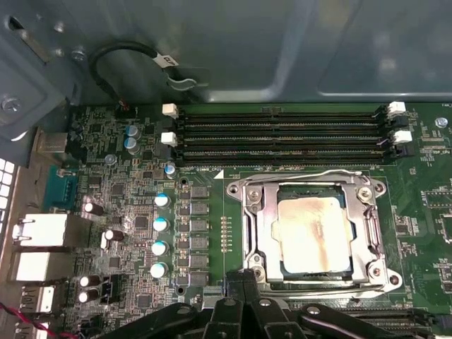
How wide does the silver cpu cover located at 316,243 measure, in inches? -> 3.2 inches
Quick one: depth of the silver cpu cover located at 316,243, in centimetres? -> 16.3 centimetres
